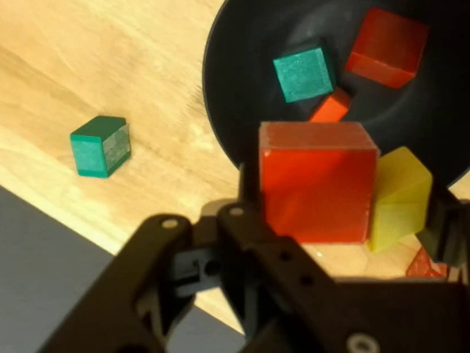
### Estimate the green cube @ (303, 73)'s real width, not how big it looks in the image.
~4 cm

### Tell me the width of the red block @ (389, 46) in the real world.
~4 cm

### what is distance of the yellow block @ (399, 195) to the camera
~13 cm

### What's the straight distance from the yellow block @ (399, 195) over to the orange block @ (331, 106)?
~15 cm

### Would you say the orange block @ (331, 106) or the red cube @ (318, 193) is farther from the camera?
the orange block

